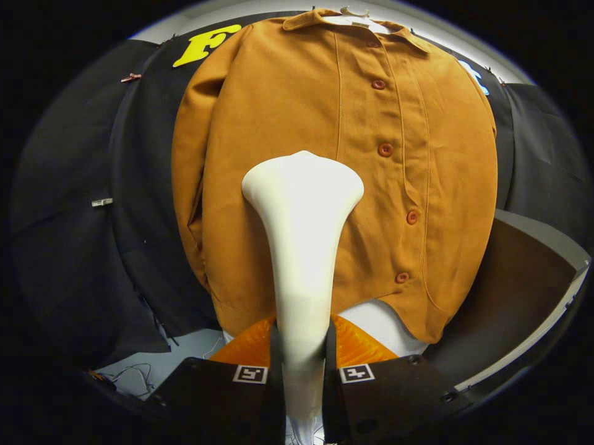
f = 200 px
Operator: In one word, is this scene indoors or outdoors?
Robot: Indoors
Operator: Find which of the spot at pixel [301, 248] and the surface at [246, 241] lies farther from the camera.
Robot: The surface at [246, 241].
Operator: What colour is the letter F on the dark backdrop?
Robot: The letter F is yellow.
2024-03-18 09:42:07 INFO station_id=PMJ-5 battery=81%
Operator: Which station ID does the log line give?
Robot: The log line gives the station ID as PMJ-5.
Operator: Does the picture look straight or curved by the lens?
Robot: The picture has a strong fisheye curve, with dark rounded edges.
